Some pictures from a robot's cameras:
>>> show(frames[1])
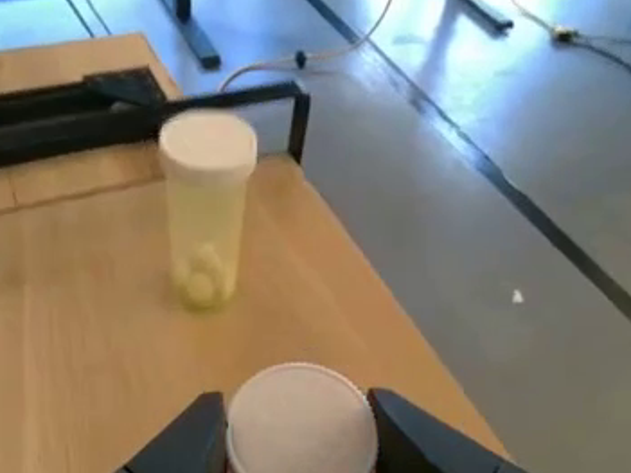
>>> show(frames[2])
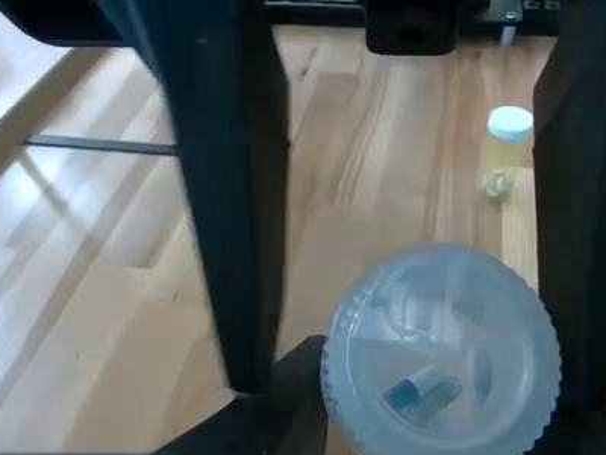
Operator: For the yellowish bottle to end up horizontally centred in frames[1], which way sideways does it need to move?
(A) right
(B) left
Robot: (A) right
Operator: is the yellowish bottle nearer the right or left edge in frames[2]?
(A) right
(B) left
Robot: (A) right
